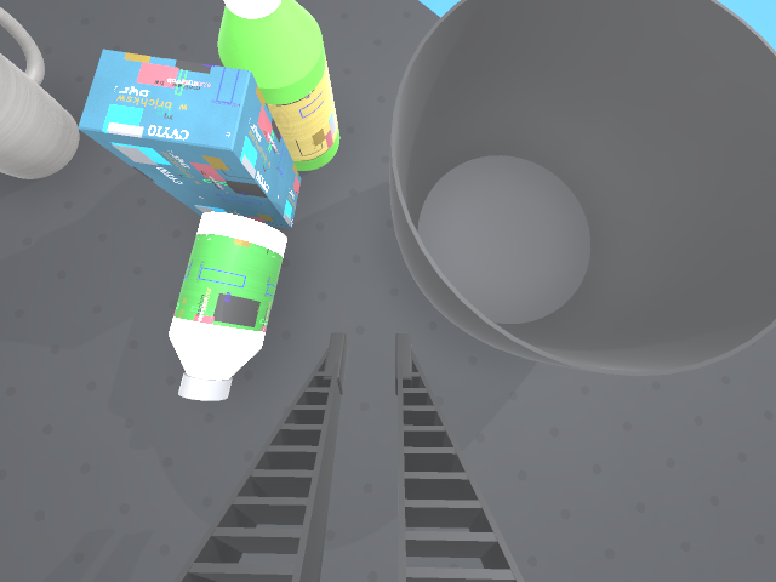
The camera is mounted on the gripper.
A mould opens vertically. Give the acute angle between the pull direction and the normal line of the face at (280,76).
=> around 56°
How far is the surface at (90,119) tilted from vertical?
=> around 90°
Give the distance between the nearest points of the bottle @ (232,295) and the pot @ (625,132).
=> around 0.08 m
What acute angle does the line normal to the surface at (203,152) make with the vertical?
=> around 89°
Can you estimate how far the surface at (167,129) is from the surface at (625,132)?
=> around 0.29 m
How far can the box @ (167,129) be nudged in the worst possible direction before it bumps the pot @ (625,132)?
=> around 0.08 m
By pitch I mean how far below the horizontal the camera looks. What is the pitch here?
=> around 81°
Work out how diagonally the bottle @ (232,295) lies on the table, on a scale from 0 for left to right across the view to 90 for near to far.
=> around 80°
